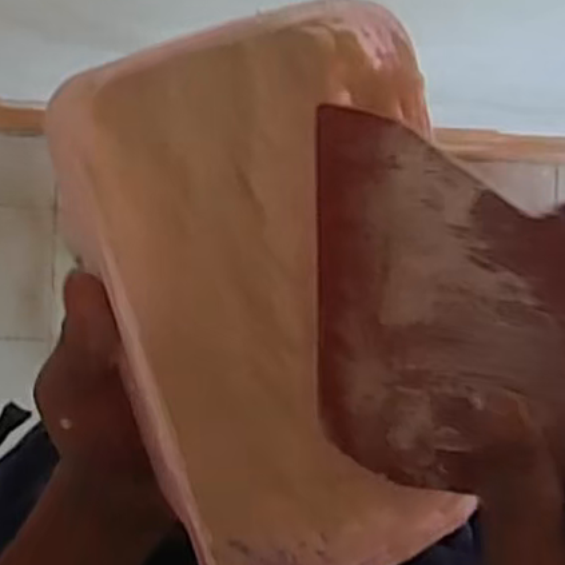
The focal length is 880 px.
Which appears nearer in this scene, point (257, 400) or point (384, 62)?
point (384, 62)

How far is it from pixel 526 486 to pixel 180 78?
6.50 inches

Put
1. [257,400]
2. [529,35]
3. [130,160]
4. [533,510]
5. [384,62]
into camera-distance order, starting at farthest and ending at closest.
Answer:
[529,35]
[257,400]
[130,160]
[384,62]
[533,510]

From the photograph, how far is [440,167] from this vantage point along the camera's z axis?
0.247 meters

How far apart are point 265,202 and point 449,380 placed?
92 millimetres

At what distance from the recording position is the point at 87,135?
0.966ft

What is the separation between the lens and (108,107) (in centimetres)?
29.1

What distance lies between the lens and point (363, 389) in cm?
30.4

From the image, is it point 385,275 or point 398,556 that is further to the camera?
point 398,556

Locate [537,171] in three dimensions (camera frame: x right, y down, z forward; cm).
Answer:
(59.3, -25.9, 207.5)

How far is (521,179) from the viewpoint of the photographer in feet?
6.870

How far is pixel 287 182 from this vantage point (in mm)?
311

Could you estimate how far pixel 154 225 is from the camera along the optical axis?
31.4cm

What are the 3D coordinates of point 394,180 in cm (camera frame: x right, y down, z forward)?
(3.3, -3.0, 26.2)

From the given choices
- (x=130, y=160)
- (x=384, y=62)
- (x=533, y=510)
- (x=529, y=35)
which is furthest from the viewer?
(x=529, y=35)

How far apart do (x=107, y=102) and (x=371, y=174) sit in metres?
0.093

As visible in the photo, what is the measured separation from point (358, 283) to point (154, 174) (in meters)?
0.081

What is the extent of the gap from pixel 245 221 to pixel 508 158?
1.821 meters

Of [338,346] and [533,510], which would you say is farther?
[338,346]

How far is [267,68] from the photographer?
0.294m

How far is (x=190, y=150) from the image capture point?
0.997ft

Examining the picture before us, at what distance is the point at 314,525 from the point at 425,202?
5.24 inches

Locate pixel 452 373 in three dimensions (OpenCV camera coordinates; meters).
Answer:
(0.050, 0.027, 0.269)
